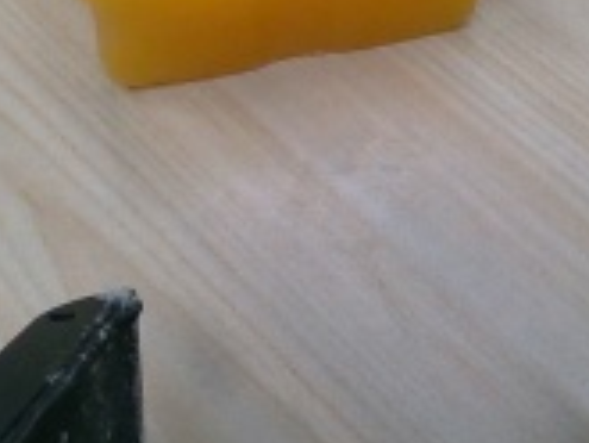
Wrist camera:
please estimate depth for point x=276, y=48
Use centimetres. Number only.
14.8
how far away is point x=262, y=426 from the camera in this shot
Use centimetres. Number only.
11.9
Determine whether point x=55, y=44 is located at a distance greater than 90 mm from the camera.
Yes.
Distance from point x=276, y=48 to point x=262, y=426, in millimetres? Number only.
70
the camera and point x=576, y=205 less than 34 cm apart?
Yes.
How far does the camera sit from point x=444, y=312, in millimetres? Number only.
127
